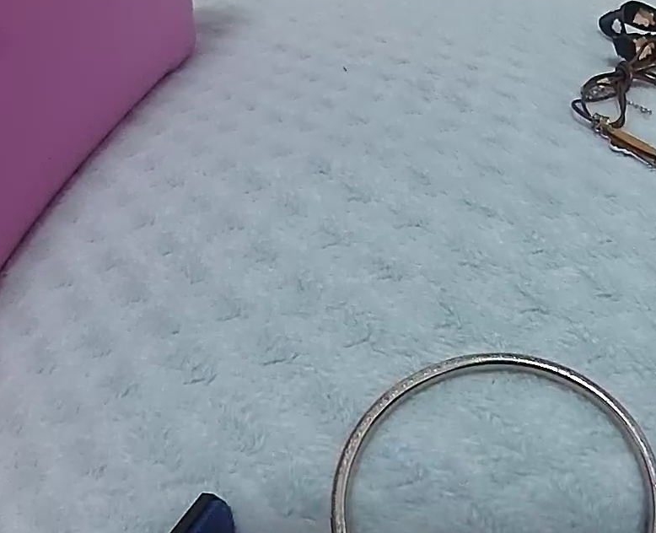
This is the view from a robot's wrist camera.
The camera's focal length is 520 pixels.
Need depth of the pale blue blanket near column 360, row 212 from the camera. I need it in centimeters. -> I'd say 16.2 cm.
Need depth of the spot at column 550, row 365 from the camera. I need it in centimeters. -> I'd say 11.1 cm.
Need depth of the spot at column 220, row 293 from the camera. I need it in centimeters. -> I'd say 14.7 cm.
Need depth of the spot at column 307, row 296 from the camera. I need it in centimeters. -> I'd say 14.0 cm.
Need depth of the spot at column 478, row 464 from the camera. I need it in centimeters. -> I'd say 9.9 cm.
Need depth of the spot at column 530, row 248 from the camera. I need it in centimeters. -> I'd say 14.1 cm.
